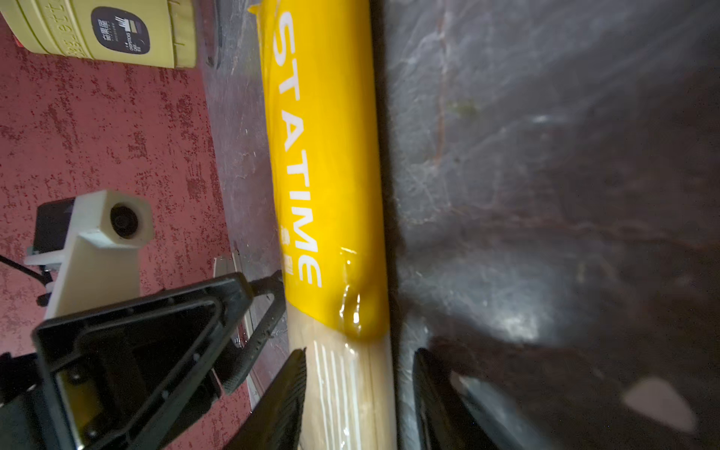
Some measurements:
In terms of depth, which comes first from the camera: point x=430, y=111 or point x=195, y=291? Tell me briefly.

Should be point x=430, y=111.

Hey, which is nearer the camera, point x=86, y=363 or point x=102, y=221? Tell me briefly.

Point x=86, y=363 is nearer.

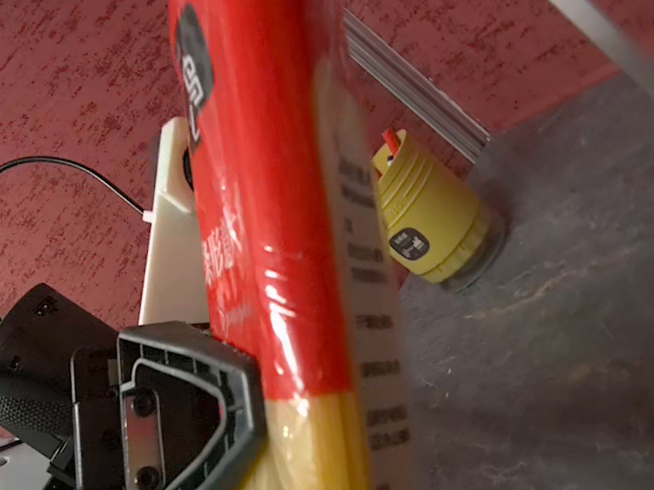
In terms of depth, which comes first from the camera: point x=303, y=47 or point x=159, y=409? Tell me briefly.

Should be point x=303, y=47.

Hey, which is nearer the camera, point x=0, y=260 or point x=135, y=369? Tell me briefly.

Point x=135, y=369 is nearer.

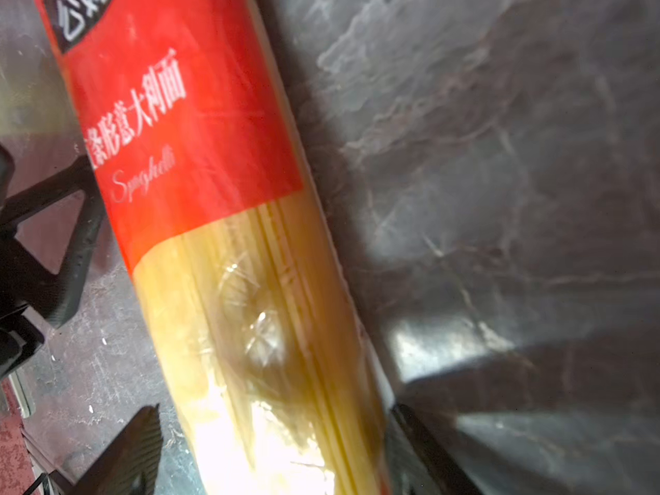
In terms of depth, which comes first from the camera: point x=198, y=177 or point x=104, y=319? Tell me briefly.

Should be point x=198, y=177.

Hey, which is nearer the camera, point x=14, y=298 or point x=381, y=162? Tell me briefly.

Point x=381, y=162 is nearer.

